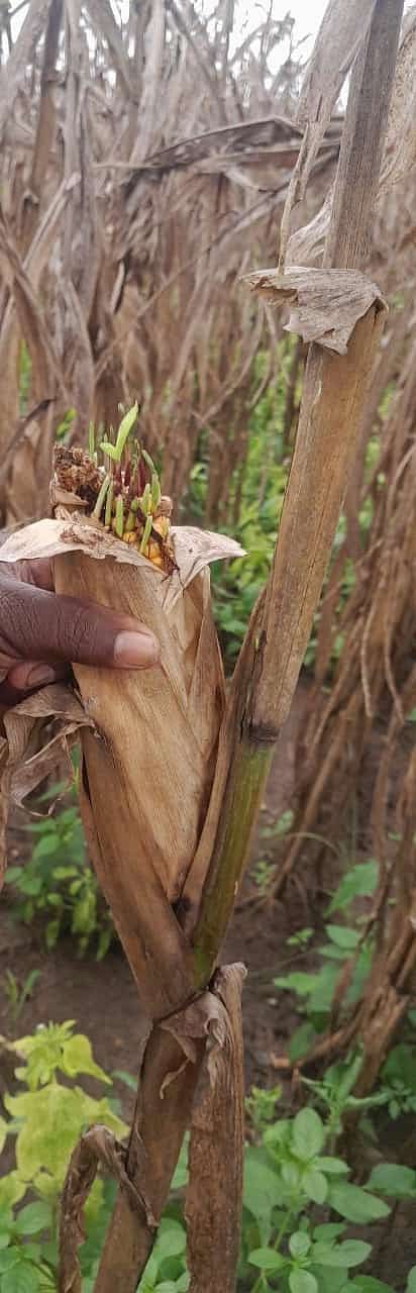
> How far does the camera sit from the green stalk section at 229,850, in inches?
18.1 in
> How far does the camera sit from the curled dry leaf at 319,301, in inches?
13.6 in
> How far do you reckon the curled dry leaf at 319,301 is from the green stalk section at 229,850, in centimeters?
22.9 cm
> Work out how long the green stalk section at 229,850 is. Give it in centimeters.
10.7 cm
